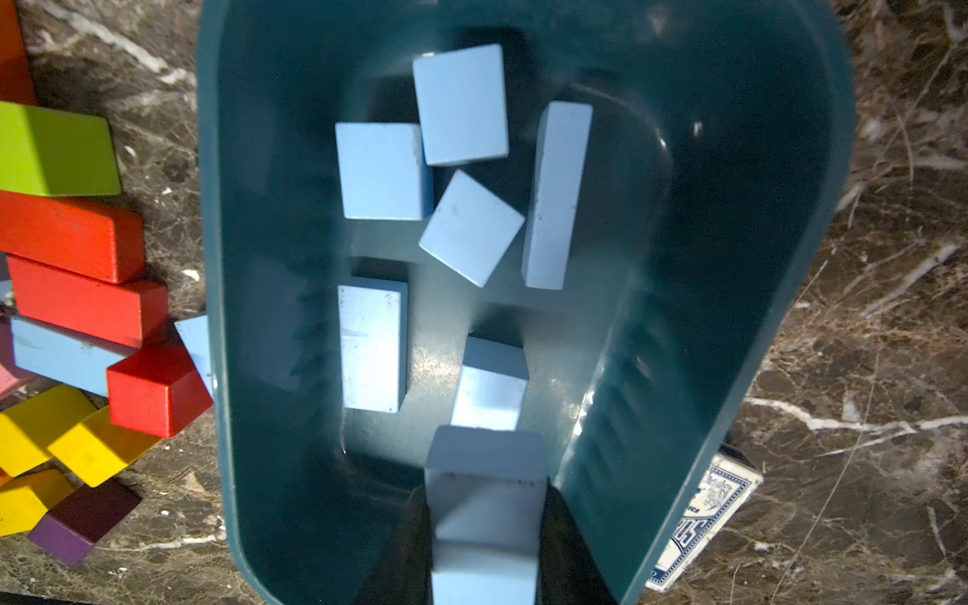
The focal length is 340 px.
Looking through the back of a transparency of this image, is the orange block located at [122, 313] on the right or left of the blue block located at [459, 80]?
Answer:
right
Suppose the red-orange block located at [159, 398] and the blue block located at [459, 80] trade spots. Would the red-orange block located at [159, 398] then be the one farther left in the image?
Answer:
no
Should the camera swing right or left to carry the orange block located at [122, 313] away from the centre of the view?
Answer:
right
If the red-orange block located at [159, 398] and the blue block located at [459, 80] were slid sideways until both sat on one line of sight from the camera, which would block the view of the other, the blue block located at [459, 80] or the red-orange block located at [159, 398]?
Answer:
the blue block
